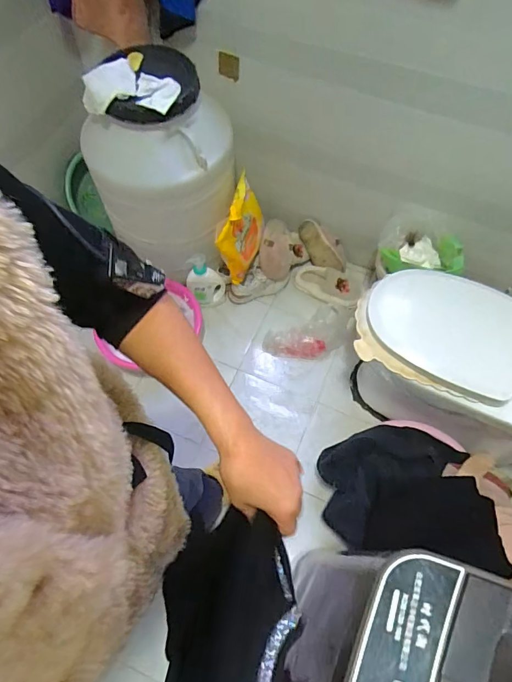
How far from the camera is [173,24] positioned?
1139mm

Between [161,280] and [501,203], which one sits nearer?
[161,280]

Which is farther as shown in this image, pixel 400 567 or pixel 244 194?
pixel 244 194

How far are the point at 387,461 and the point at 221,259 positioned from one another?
0.882m

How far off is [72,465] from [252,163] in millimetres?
1509

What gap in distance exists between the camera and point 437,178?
1.263 metres

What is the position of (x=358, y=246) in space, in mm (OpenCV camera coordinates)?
(401, -371, 1647)

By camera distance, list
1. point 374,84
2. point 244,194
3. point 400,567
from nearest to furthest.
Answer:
point 400,567 → point 374,84 → point 244,194

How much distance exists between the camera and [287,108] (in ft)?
4.352

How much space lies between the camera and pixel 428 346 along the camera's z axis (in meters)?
1.204

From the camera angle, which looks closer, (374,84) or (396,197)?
(374,84)

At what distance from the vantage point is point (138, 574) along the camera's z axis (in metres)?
0.431

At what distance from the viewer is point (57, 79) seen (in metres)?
1.445

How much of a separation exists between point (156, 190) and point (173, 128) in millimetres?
205

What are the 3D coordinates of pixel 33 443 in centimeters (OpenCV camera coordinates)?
(-12.7, 5.8, 24.0)

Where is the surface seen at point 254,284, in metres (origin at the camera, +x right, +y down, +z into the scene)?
(-0.005, -0.219, 1.618)

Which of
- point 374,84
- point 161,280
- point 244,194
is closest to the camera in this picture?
point 161,280

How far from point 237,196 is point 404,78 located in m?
0.558

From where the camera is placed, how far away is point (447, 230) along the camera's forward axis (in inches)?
53.43

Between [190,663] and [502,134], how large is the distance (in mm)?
1308

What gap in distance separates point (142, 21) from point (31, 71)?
21.59 inches

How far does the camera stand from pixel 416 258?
1.383 metres

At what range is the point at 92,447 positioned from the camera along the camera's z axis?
274 mm
